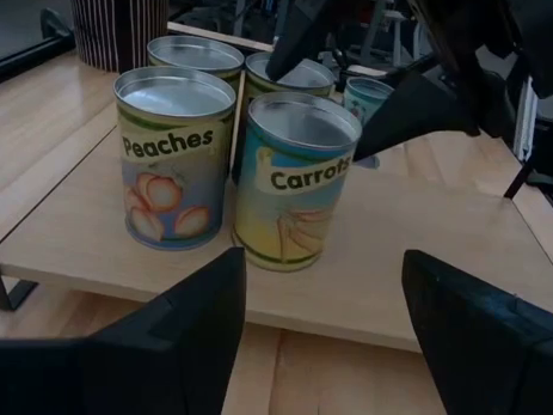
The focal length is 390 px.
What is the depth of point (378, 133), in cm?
24.9
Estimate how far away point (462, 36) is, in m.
0.209
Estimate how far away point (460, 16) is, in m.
0.202
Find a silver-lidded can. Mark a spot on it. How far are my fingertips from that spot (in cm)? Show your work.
Where the fingertips would meet: pixel (332, 271), depth ≈ 11.0 cm
Silver-lidded can: pixel (200, 54), depth ≈ 28.0 cm
Forward = object depth - fingertip depth = 28.0 - 11.0 = 17.0 cm
Right of the fingertips ≈ -8.0 cm
Down from the fingertips ≈ -12.7 cm
Distance = sqrt(forward^2 + right^2 + down^2) = sqrt(17.0^2 + (-8.0)^2 + (-12.7)^2) = 22.7 cm
